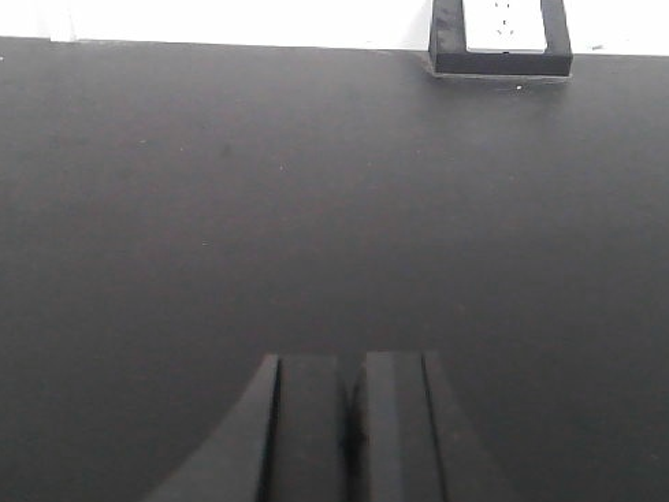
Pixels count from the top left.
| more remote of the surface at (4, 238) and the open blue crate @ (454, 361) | not found |
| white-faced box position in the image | (502, 34) |
